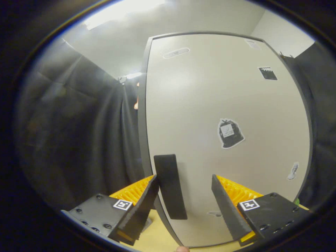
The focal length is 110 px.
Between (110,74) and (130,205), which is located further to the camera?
(110,74)

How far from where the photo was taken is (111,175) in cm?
64.2

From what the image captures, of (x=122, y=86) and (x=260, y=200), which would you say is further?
(x=122, y=86)

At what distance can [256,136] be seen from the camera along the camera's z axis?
147 mm

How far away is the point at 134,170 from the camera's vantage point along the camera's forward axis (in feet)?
2.528

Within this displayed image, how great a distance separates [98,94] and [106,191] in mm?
758

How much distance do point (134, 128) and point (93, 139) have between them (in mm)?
314

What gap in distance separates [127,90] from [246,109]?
2.940 feet

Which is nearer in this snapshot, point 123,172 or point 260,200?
point 260,200

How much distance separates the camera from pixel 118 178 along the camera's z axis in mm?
673

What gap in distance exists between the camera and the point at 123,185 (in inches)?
26.47

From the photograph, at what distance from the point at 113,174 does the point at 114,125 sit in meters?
0.392

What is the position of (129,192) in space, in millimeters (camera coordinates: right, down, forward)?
(-46, 81, 100)

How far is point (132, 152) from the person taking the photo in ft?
2.584

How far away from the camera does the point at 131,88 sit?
2.771 feet

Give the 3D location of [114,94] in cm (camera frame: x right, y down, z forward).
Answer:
(-43.8, -28.1, 82.3)

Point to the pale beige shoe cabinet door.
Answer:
(222, 98)

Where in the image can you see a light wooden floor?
[154,238]

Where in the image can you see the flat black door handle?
(170, 186)

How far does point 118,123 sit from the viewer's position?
814mm
